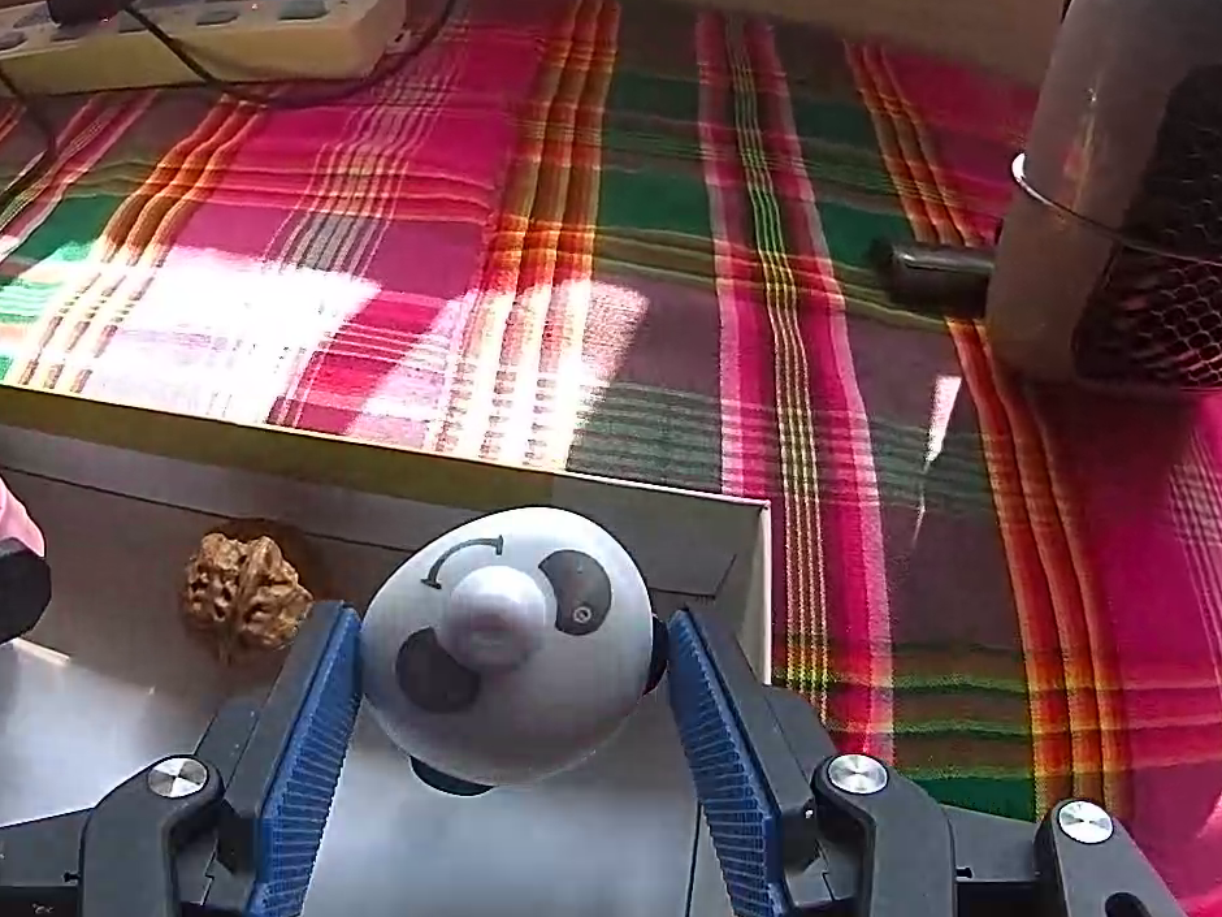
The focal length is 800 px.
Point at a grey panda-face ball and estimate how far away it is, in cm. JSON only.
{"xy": [501, 643], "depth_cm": 10.7}
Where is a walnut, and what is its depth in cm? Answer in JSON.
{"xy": [248, 602], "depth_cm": 13.5}
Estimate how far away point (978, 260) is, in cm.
22.5
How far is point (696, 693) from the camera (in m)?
0.101
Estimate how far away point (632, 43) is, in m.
0.334
